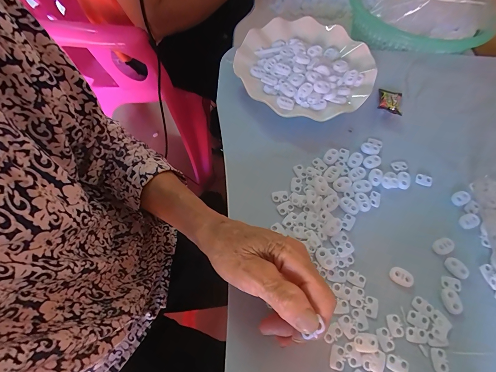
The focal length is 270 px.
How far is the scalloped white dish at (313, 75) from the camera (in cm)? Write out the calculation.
Opposite edges: (233, 69), (376, 69)
Actual size ~ 19.7 cm
Size in pixels = 376 - 233 = 143 px
Distance = focal length * actual size / size in pixels = 270 * 19.7 / 143 = 37.2 cm
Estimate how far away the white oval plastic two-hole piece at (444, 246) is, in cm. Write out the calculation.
Opposite edges: (431, 246), (454, 246)
Actual size ~ 2.3 cm
Size in pixels = 454 - 431 = 23 px
Distance = focal length * actual size / size in pixels = 270 * 2.3 / 23 = 27.0 cm
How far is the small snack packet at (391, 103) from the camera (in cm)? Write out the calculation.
Opposite edges: (379, 89), (401, 115)
Actual size ~ 4.6 cm
Size in pixels = sqrt((401 - 379)**2 + (115 - 89)**2) = 34 px
Distance = focal length * actual size / size in pixels = 270 * 4.6 / 34 = 36.5 cm
